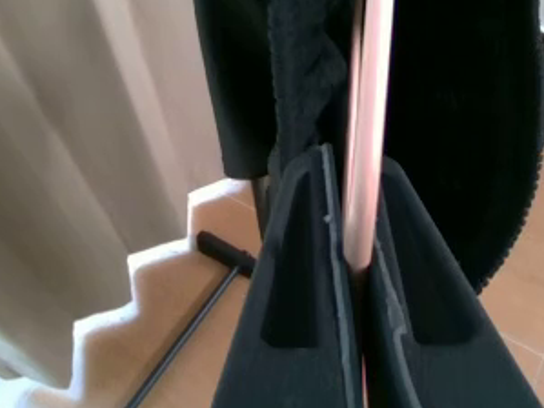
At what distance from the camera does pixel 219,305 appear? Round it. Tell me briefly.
Measured from the camera, pixel 219,305 is 1.2 m away.
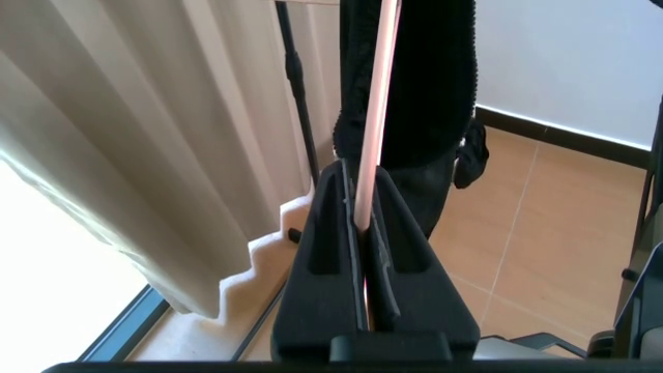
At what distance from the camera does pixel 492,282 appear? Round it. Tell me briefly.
Measured from the camera, pixel 492,282 is 1.1 m away.
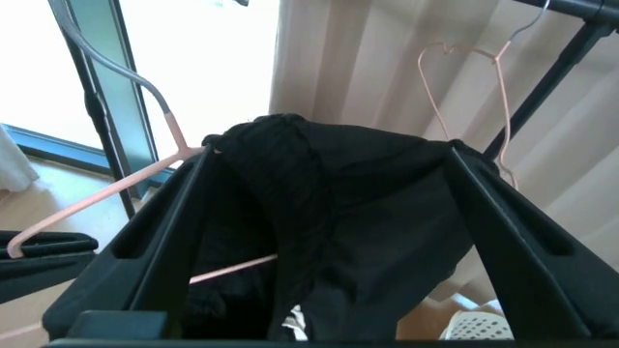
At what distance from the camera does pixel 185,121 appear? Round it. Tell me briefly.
Measured from the camera, pixel 185,121 is 1.3 m away.
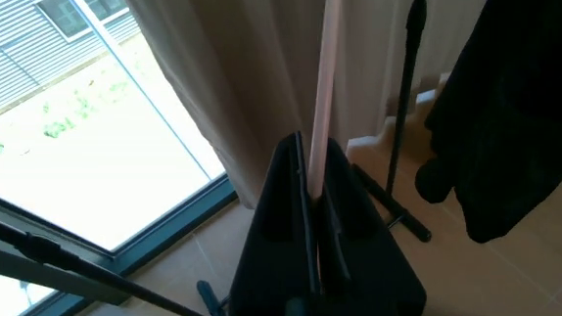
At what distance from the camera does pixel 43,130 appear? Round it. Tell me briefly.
Measured from the camera, pixel 43,130 is 0.9 m away.
